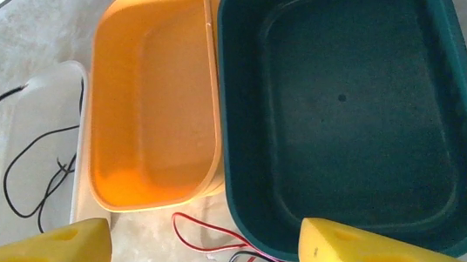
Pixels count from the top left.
The z-distance from the camera to the orange tub @ (151, 111) is 40.8 centimeters.
Compared with the fingertips, the orange tub @ (151, 111) sits off to the side by 6.1 centimeters left.
